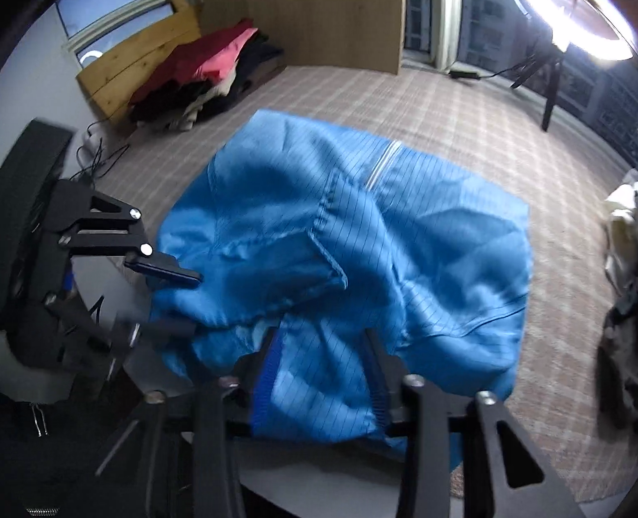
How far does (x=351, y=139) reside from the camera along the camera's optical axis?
0.216 m

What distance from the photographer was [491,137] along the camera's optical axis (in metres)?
0.267

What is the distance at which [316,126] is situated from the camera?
0.745 ft

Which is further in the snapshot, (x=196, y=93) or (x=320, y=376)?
(x=196, y=93)

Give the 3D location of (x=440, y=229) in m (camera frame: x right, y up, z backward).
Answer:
(0.084, 0.021, -0.160)

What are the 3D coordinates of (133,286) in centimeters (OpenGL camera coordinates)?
(-21.2, -2.9, -23.0)

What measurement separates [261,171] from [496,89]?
21.23 inches

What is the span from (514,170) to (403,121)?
0.542 feet

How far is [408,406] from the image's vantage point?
2.60 inches

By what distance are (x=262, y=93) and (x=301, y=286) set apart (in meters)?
0.425

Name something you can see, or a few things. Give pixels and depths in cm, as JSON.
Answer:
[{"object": "checked cloth", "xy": [442, 113], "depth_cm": 30.0}]

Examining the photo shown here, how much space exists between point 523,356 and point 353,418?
15.3 centimetres

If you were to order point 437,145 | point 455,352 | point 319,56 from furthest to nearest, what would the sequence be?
point 319,56 → point 437,145 → point 455,352

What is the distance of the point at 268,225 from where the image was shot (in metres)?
0.195

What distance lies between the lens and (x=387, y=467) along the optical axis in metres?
0.130

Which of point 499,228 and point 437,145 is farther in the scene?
point 437,145

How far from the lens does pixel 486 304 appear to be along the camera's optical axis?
13.3cm

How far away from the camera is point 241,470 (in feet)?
0.450
